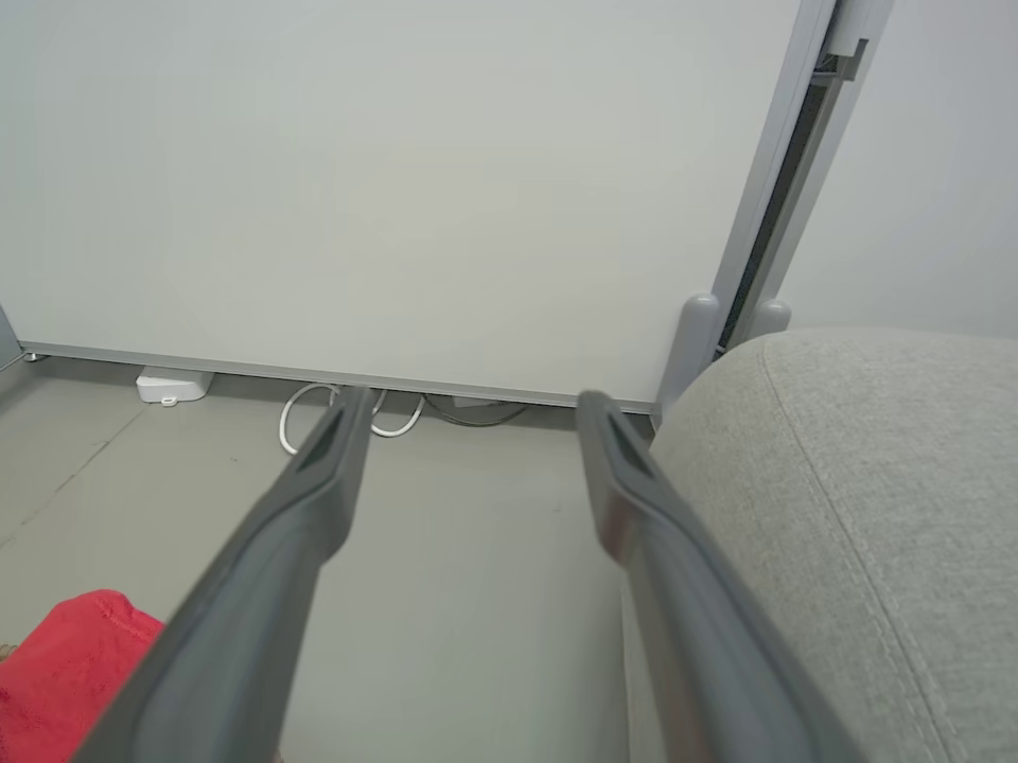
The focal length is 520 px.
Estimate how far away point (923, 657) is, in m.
0.157
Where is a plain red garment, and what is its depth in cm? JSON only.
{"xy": [47, 692], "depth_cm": 20.8}
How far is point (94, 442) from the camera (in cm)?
68.7
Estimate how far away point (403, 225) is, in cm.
58.2
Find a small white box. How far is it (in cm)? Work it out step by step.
Location: (170, 385)
Opposite edges: (137, 384), (206, 391)
Size in pixels = √((206 - 137)² + (391 - 384)²) = 69 px
Real size ≈ 9.6 cm
Distance = focal length × real size / size in pixels = 520 × 9.6 / 69 = 72.3 cm
